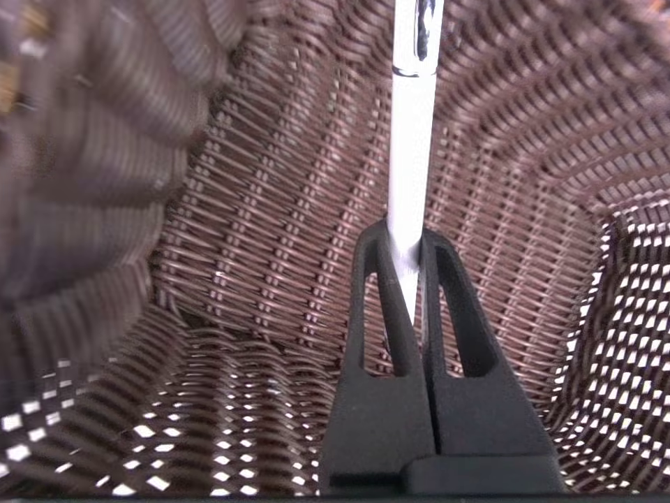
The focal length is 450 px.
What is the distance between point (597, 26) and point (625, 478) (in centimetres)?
20.4

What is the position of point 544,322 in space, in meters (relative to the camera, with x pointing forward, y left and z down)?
(0.246, -0.119, 0.040)

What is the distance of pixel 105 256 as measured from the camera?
138mm

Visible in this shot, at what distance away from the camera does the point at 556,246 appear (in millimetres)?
246

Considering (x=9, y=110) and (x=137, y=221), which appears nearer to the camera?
(x=9, y=110)

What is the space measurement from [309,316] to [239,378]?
0.045 meters

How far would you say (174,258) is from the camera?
0.174m

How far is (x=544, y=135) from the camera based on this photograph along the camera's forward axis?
0.667 feet

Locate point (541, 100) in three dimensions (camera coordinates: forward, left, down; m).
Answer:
(0.182, -0.087, -0.063)

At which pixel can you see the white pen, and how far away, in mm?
(410,154), 96 mm

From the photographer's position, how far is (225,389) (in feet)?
0.496

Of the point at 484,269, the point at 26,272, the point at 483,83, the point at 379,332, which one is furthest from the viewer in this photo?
the point at 484,269

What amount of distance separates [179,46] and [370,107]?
87mm

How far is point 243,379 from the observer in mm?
160

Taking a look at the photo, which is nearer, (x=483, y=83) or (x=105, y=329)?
(x=105, y=329)

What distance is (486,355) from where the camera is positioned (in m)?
0.081

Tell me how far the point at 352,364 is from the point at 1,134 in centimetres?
7.8

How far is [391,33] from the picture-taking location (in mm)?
179
